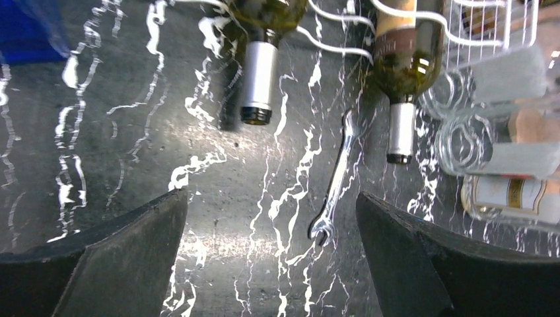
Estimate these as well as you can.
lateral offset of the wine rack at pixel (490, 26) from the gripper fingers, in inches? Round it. right: 9 inches
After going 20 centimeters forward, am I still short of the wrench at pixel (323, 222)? no
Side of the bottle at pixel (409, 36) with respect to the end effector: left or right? right
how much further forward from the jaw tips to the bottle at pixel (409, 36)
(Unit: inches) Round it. 9 inches
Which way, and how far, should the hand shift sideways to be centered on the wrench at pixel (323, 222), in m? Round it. right: 0.06 meters
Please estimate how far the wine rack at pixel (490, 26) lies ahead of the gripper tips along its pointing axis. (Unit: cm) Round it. 22 centimeters
